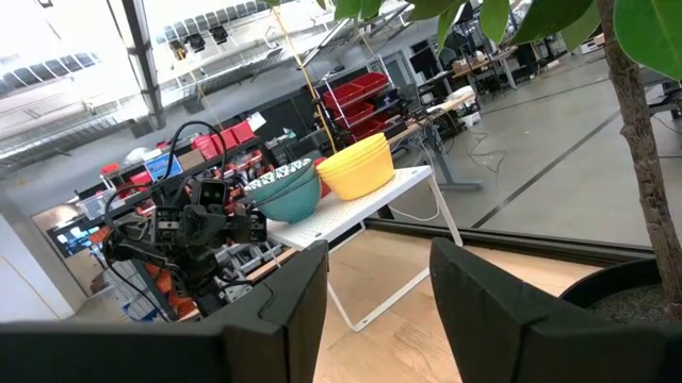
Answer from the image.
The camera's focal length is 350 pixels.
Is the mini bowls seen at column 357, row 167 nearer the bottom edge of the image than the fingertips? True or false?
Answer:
False
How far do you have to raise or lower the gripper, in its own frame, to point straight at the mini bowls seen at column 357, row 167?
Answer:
82 mm down
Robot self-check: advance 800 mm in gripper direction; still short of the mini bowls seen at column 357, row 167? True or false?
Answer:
False
